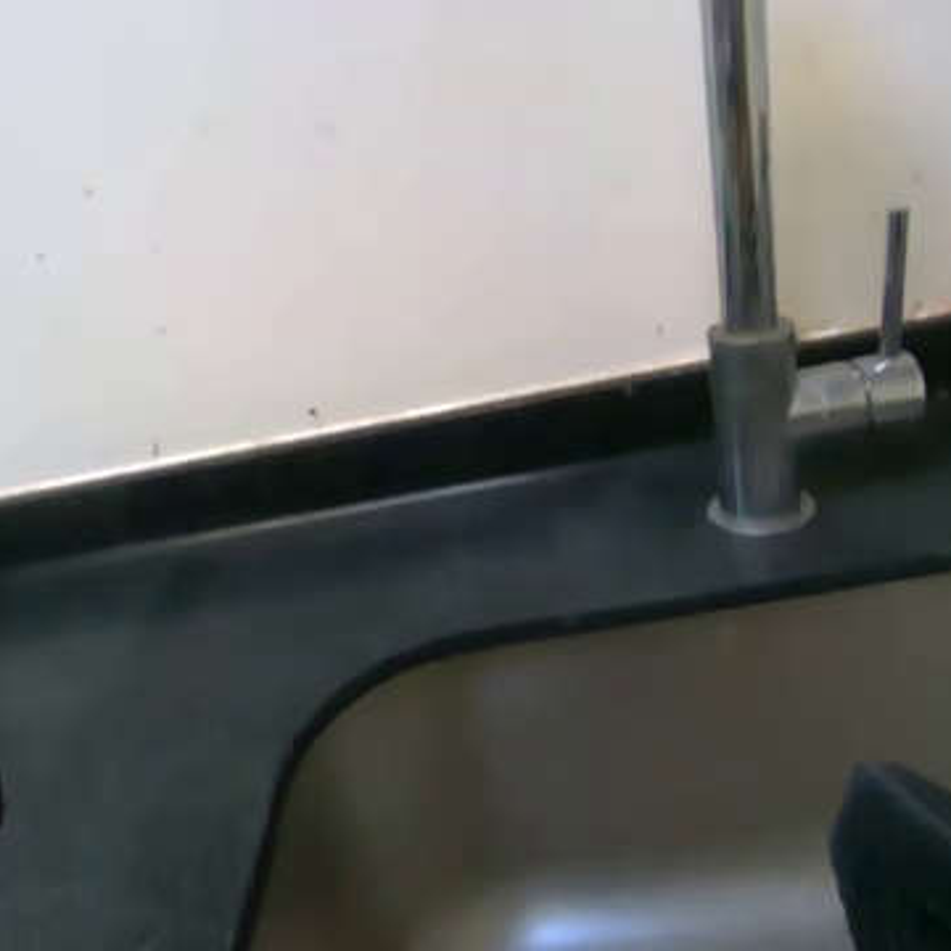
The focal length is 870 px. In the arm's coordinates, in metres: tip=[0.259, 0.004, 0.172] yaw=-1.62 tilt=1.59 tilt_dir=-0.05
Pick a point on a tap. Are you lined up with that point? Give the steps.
Tap: at (754, 315)
Going straight down, the gripper lands: below the image
Error right in the image ≈ 0.124 m
Error up in the image ≈ 0.288 m
Image right, in the arm's axes = (cos(yaw), sin(yaw)) = (cos(-1.62), sin(-1.62)) = (-0.049, -0.999)
Image up, in the arm's axes = (-sin(yaw), cos(yaw)) = (0.999, -0.049)
Move = error right × image right + error up × image up = 0.124 × (-0.049, -0.999) + 0.288 × (0.999, -0.049) = (0.282, -0.138) m
Target = tip + move = (0.259, 0.004) + (0.282, -0.138) = (0.541, -0.134) m
Length of the move = √(0.282² + (-0.138)²) = 0.314 m
Lined up (within 0.02 m)? 0.314 ≥ 0.02, so no
